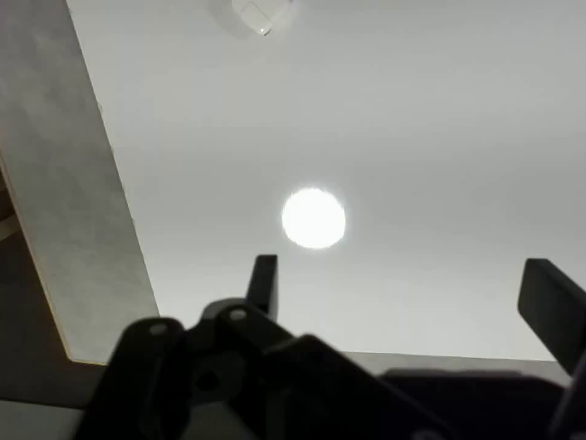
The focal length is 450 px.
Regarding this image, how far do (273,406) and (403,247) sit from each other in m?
0.486

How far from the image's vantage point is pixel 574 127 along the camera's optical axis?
1.490 feet

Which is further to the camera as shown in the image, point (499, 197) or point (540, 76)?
point (499, 197)

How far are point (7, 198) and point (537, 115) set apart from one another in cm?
75.3

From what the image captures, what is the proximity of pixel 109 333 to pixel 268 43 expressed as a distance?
0.521 metres

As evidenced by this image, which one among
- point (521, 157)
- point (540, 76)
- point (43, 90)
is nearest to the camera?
point (540, 76)

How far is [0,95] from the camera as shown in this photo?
547 millimetres

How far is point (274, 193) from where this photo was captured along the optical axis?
1.804 feet

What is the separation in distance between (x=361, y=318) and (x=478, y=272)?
17.4 cm

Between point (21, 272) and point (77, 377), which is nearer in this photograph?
point (21, 272)

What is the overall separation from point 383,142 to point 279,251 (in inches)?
7.90

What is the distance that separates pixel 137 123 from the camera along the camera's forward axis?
532mm

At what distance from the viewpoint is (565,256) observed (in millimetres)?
532

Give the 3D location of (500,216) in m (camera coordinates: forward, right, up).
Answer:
(0.519, 0.248, 0.004)

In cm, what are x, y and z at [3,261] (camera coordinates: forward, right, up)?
(180.1, -111.0, -16.1)

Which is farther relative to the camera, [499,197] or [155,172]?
[155,172]

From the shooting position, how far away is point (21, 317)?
1.946m

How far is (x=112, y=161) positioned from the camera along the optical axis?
1.854ft

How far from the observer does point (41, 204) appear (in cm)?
61.8

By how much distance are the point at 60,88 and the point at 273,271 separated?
0.494 m

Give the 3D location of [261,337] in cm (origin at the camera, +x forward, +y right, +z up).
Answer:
(10.6, -0.7, -2.8)

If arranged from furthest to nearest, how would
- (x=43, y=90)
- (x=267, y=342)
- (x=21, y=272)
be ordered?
(x=21, y=272) > (x=43, y=90) > (x=267, y=342)

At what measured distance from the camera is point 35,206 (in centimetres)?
62.1
